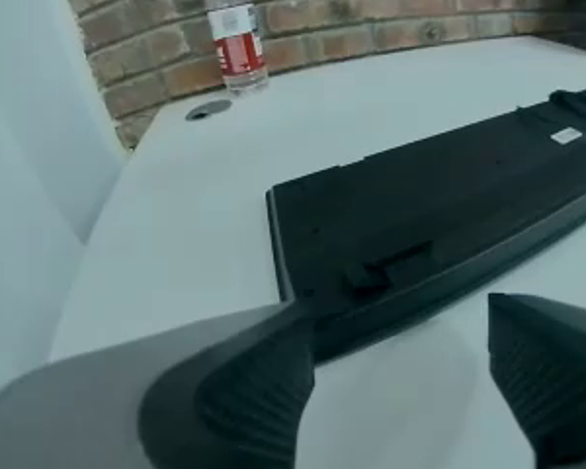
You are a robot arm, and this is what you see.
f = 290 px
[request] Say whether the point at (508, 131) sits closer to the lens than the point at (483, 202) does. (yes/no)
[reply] No.
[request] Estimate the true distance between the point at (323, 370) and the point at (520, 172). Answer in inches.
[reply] 5.2
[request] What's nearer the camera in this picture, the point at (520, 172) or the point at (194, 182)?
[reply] point at (520, 172)
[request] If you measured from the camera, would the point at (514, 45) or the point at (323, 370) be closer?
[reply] point at (323, 370)
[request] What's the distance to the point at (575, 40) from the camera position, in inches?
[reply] 17.1
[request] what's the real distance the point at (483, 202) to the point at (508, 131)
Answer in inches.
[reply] 4.6
